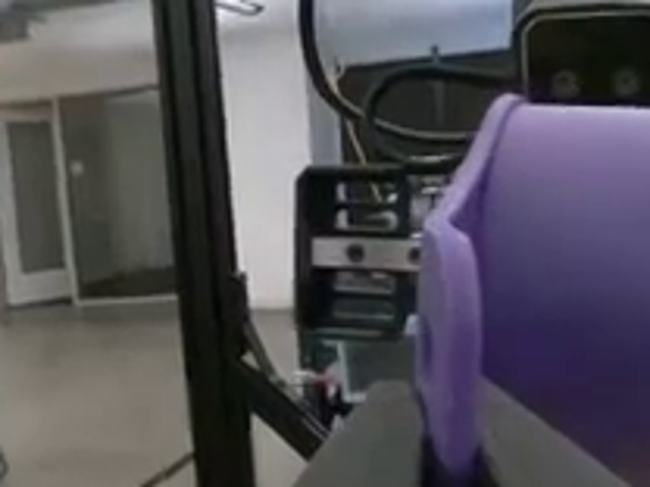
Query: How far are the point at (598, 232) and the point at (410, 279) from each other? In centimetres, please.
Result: 16.0 cm
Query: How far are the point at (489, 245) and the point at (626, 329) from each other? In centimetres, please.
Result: 2.2 cm
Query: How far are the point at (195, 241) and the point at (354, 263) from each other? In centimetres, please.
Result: 38.1 cm
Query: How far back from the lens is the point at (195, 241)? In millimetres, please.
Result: 674 mm
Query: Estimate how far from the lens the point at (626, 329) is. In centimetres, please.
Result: 13.8 cm
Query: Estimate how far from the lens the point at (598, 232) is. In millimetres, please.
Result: 140 mm
